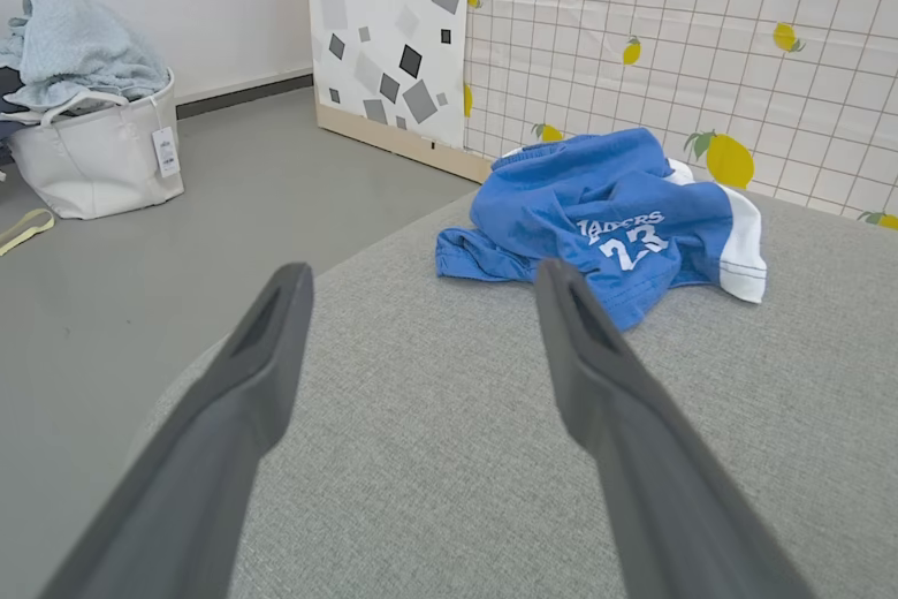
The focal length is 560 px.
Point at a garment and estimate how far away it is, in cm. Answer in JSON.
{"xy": [584, 204], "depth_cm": 35.6}
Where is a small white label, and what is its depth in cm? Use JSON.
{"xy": [165, 143], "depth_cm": 123.5}
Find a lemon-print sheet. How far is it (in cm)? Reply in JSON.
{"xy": [866, 45], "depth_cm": 76.0}
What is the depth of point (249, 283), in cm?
102.0
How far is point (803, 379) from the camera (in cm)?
28.2
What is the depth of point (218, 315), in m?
0.942
